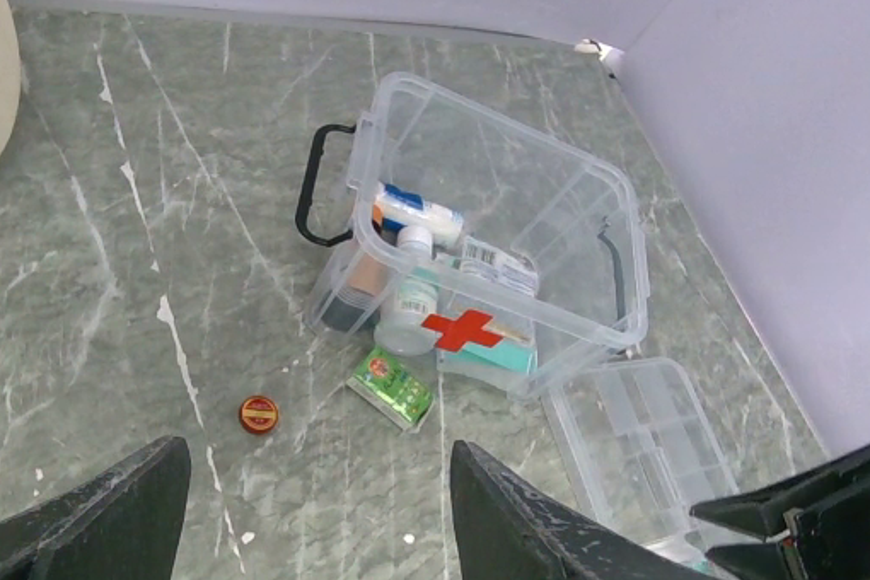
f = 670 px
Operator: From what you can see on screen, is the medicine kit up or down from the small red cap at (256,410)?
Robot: Up
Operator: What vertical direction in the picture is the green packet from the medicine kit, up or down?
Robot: Down
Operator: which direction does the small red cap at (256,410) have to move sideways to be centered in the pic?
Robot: Right
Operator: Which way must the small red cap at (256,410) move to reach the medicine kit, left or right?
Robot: Right
